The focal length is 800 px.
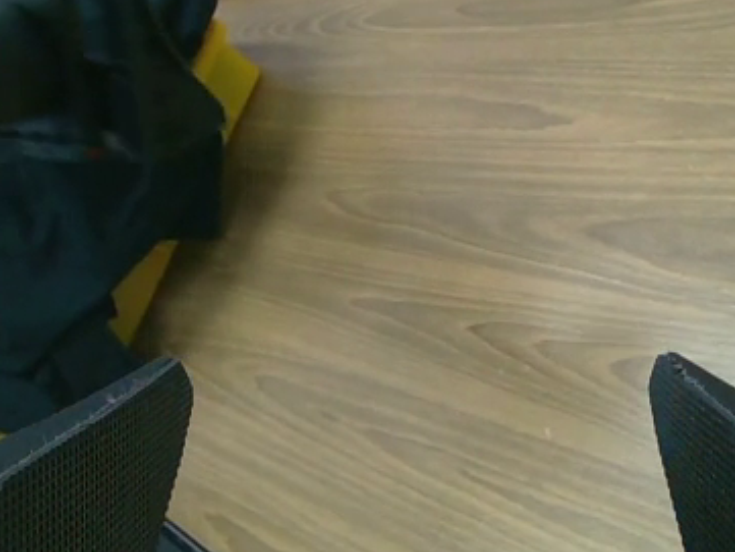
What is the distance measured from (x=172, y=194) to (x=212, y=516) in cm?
22.5

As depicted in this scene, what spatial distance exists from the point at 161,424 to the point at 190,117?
0.332m

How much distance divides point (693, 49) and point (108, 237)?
40.0 cm

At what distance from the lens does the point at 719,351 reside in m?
0.341

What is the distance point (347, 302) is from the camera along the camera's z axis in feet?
1.696

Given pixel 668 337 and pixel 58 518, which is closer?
pixel 58 518

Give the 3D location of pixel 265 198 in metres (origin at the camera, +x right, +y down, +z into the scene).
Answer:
(-0.076, -0.059, 0.619)

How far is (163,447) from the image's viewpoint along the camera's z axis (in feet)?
0.459

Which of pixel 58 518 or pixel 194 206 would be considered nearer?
pixel 58 518

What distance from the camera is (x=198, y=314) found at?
2.050ft

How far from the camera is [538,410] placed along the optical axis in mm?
393

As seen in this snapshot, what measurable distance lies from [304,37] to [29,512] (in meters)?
0.614

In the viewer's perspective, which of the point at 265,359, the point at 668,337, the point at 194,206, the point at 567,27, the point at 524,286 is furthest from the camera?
the point at 194,206

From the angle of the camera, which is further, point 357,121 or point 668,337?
point 357,121

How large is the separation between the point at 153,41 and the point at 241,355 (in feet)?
0.769

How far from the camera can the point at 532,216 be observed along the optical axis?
44.0 centimetres

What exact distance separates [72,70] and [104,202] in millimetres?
193

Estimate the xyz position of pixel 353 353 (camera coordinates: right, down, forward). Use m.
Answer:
(-0.008, 0.047, 0.496)

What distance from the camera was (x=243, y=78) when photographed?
26.49 inches

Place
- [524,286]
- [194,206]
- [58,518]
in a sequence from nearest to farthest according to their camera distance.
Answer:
1. [58,518]
2. [524,286]
3. [194,206]

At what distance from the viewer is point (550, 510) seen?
370 mm

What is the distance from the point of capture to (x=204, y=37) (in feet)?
2.078

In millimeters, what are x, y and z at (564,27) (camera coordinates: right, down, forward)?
(120, -151, 474)
